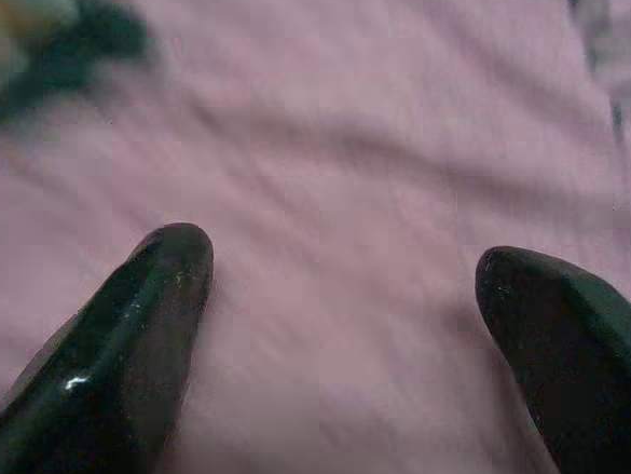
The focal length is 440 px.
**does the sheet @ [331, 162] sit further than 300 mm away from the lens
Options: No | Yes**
No

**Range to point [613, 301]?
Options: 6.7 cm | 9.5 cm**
6.7 cm

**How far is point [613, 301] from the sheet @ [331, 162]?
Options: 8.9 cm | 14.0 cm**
8.9 cm

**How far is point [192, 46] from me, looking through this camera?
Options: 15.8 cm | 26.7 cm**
15.8 cm

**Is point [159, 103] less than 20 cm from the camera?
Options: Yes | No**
Yes

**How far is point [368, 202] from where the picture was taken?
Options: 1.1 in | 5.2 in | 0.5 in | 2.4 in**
5.2 in

